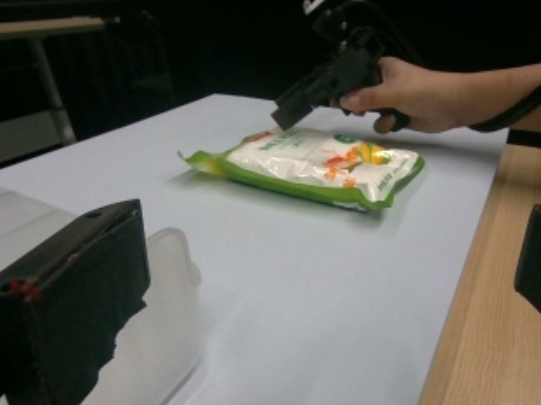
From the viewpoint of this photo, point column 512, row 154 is 44.3 cm away.
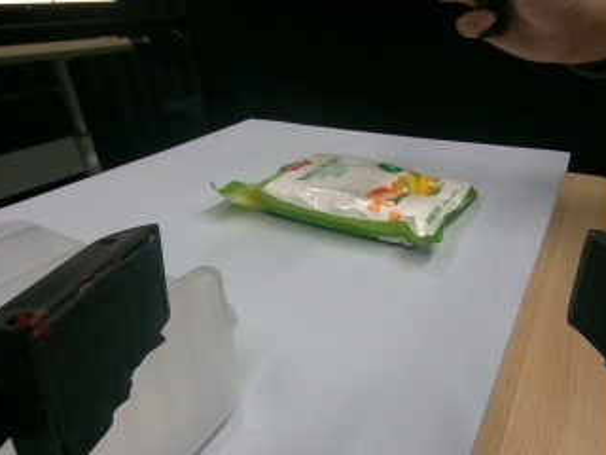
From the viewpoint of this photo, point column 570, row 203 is 40.4 cm away.
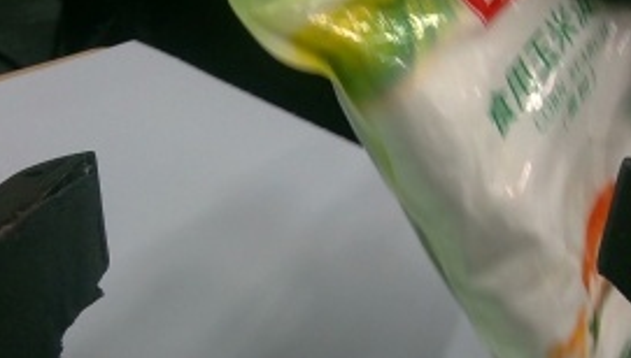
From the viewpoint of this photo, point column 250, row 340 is 31.4 cm away.
